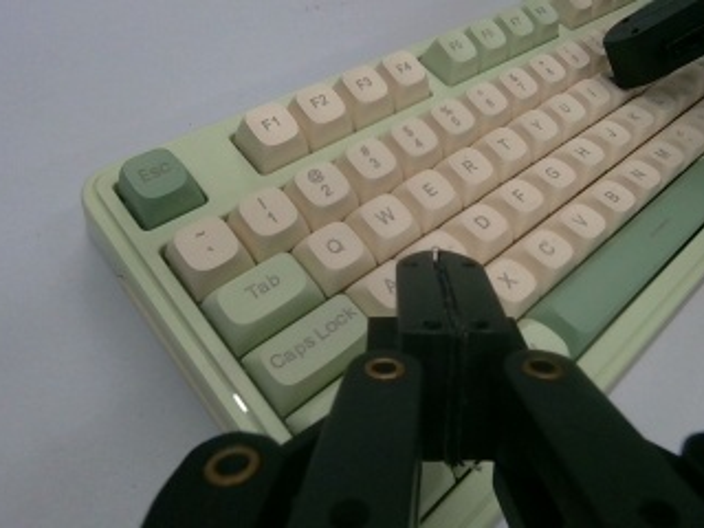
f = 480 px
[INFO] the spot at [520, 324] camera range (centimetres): 13.1
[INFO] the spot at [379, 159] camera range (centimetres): 15.2
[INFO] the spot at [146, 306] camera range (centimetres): 13.6
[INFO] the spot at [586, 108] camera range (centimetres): 18.5
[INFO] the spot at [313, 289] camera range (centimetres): 13.0
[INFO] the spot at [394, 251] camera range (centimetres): 14.1
